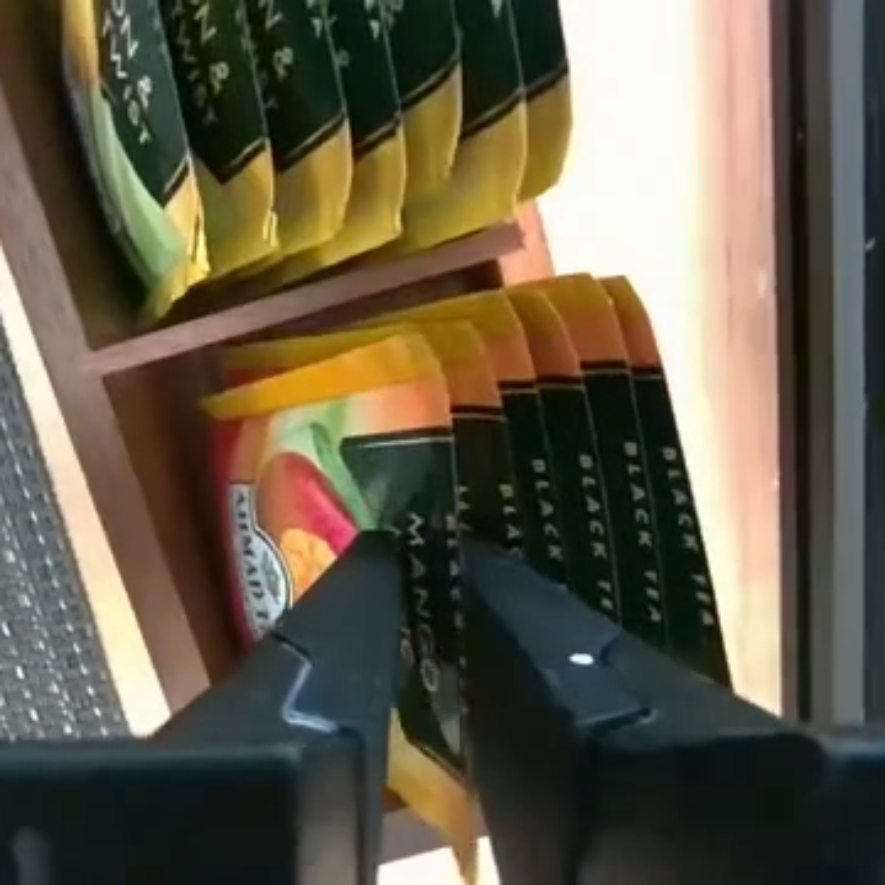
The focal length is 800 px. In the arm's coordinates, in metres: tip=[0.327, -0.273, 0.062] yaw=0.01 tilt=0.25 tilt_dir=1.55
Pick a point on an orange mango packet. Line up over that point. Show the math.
Orange mango packet: pixel (310, 532)
Going straight down, the gripper lands at: (404, 490)
Offset right in the image: about -0.017 m
Offset up in the image: about 0.005 m (measured parallel to the ground, though from here the point appears below the landing spot)
Image right, in the arm's axes = (cos(yaw), sin(yaw)) = (cos(0.01), sin(0.01)) = (1.000, 0.010)
Image up, in the arm's axes = (-sin(yaw), cos(yaw)) = (-0.010, 1.000)
Move = offset right * image right + offset up * image up = -0.017 * (1.000, 0.010) + 0.005 * (-0.010, 1.000) = (-0.017, 0.005) m
Target = tip + move = (0.327, -0.273) + (-0.017, 0.005) = (0.310, -0.268) m
Distance to move = sqrt((-0.017)^2 + 0.005^2) = 0.018 m
Lined up to begin with (within 0.02 m)? 0.018 < 0.02, so yes
